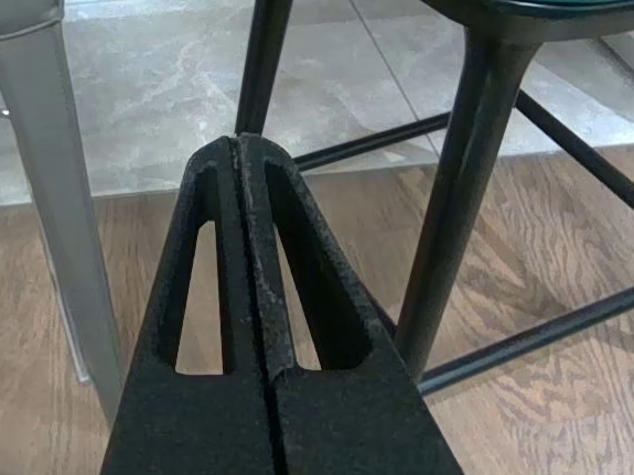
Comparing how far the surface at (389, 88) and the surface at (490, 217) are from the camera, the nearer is the surface at (490, 217).
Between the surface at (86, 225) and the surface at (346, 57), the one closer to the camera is the surface at (86, 225).
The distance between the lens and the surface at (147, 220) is 1.0 m.
